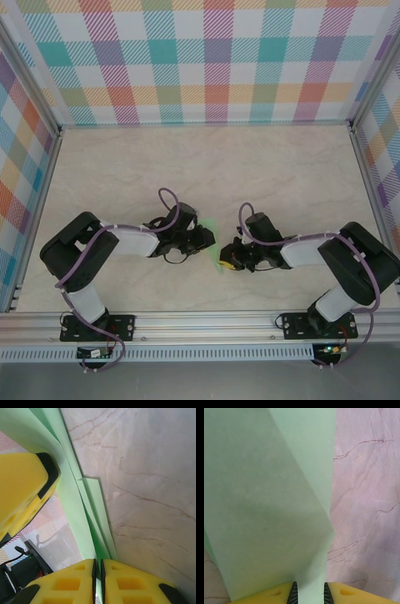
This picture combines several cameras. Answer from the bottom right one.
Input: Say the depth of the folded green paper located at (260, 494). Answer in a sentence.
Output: The camera sees the folded green paper located at (260, 494) at a depth of 7.2cm.
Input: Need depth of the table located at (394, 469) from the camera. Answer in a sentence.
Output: The range from the camera to the table located at (394, 469) is 13.9cm.
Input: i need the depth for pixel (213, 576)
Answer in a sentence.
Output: Relative to the camera, pixel (213, 576) sits at a depth of 6.6cm.
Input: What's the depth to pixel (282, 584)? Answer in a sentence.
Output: Along the camera's viewing axis, pixel (282, 584) is 8.3cm out.
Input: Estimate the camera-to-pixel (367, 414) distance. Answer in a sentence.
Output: Looking through the camera, pixel (367, 414) is about 10.6cm away.
